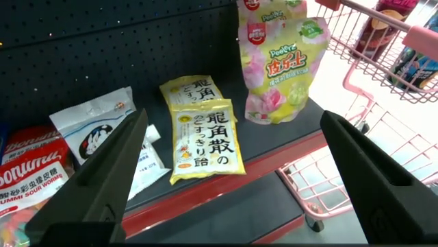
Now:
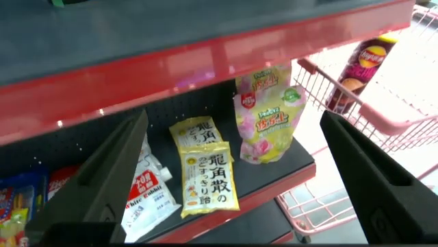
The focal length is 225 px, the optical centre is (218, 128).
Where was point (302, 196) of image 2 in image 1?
[313, 177]
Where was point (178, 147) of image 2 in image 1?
[169, 105]
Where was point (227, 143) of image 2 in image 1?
[229, 100]
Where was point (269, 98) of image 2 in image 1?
[282, 32]
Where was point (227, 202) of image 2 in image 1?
[230, 164]
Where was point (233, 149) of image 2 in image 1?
[236, 109]
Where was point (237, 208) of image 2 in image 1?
[242, 172]
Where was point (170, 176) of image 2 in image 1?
[158, 136]
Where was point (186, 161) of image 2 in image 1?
[178, 119]
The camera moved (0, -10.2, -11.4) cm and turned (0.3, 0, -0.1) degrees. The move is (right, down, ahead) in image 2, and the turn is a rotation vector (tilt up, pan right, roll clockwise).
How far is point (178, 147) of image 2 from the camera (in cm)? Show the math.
Same point in image 1: (169, 105)
Lens distortion: small
Corrected for the turn = (169, 105) rotated by (-0.3, 0, 0.1) degrees = (169, 106)
Disparity in y = 106 − 147 = -41 px
Pixels from centre = 106 − 128 = -22 px
Depth = (focal length × move down − pixels from centre × move ahead) ÷ disparity = (225 × (-10.2) − (-22) × (-11.4)) ÷ (-41) = (-2295 − 250.8) ÷ (-41) = -2545.8 ÷ (-41) = 62.1 cm
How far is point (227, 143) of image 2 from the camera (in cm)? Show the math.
Same point in image 1: (229, 100)
Lens distortion: small
Corrected for the turn = (229, 100) rotated by (-0.3, 0, 0.1) degrees = (229, 101)
Disparity in y = 101 − 143 = -42 px
Pixels from centre = 101 − 128 = -27 px
Depth = (focal length × move down − pixels from centre × move ahead) ÷ disparity = (225 × (-10.2) − (-27) × (-11.4)) ÷ (-42) = (-2295 − 307.8) ÷ (-42) = -2602.8 ÷ (-42) = 62.0 cm
